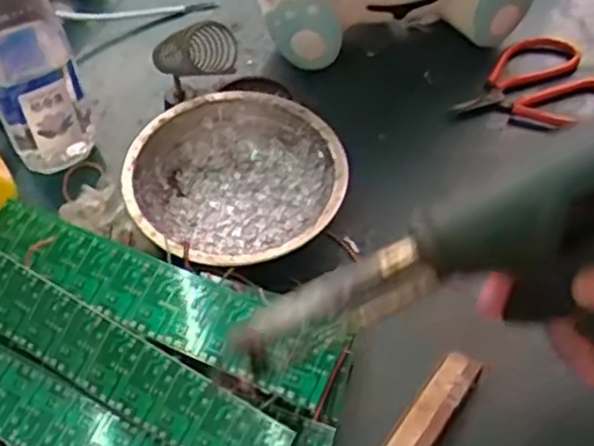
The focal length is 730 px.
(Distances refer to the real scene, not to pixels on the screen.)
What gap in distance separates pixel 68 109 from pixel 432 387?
0.27 meters

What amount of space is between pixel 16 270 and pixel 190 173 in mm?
135

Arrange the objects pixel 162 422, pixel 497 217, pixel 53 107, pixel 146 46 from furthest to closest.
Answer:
pixel 146 46 → pixel 53 107 → pixel 162 422 → pixel 497 217

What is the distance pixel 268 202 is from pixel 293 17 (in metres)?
0.13

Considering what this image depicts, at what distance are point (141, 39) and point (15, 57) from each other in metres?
0.13

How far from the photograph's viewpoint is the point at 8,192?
0.45 m

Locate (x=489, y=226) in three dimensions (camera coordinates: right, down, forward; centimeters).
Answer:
(7.0, 0.1, 27.4)

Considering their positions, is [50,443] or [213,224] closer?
[50,443]

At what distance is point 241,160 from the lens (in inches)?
18.63

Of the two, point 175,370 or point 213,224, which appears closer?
point 175,370

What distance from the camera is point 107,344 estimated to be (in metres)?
0.36

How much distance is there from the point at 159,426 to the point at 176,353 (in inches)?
1.36

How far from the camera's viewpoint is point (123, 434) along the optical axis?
1.161 ft

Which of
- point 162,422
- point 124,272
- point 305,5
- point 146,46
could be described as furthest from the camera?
point 146,46

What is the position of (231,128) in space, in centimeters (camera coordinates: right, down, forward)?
(-4.3, -6.1, 46.8)

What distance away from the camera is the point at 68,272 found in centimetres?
38.6

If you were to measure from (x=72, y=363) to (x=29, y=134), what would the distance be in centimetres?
15.8

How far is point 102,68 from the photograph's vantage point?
21.47 inches

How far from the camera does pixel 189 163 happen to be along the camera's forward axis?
468mm

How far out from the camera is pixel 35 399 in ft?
1.19

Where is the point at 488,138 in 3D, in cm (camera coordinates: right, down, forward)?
(12.8, -5.7, 50.0)

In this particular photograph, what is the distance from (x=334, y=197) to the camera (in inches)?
16.15

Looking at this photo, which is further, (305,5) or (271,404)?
(305,5)
